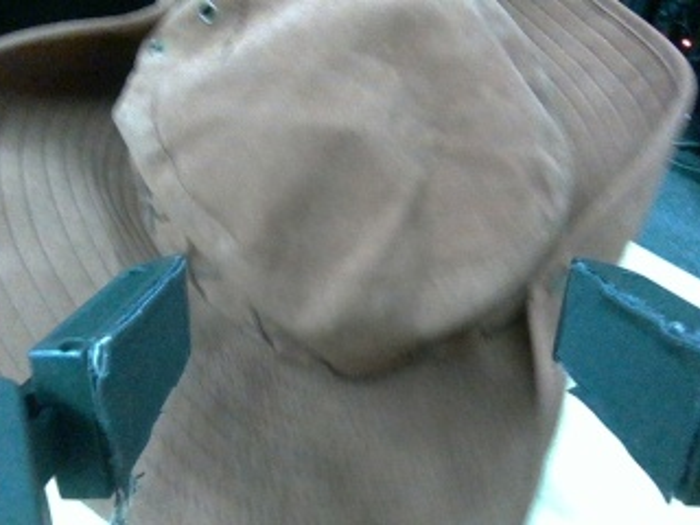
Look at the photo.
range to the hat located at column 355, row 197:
162 mm
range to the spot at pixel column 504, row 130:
163 mm
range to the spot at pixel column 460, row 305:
162 mm
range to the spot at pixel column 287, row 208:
161 mm
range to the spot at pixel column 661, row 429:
72 mm
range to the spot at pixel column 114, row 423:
67 mm
